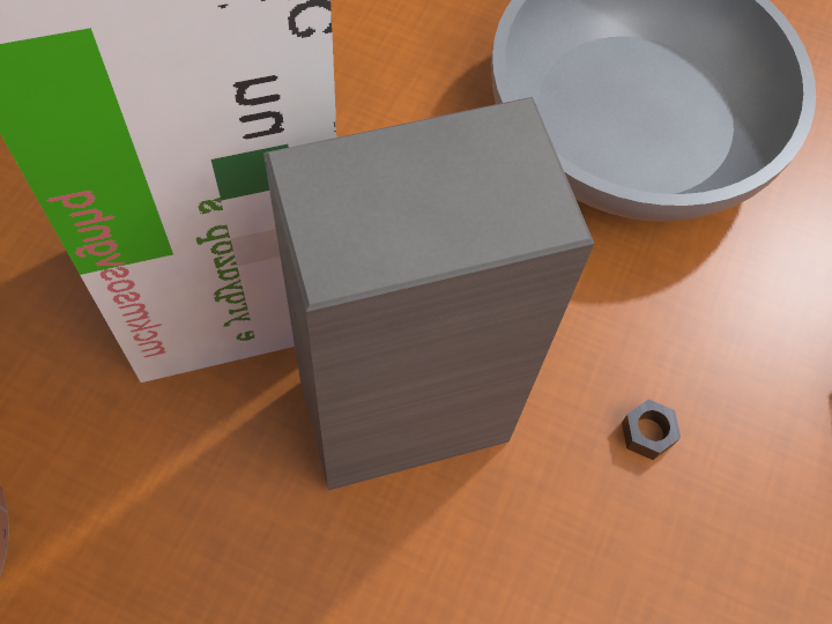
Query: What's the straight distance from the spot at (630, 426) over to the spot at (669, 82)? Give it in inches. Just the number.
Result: 4.5
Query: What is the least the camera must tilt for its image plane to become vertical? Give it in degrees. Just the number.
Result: 64
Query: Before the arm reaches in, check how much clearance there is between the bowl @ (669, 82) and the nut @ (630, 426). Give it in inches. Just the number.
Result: 1.9
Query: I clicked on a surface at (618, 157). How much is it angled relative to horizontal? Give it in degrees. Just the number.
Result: 0
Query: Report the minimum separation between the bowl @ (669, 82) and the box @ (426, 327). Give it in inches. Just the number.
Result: 1.7
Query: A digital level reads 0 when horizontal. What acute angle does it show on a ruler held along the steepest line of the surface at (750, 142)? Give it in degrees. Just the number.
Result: 38
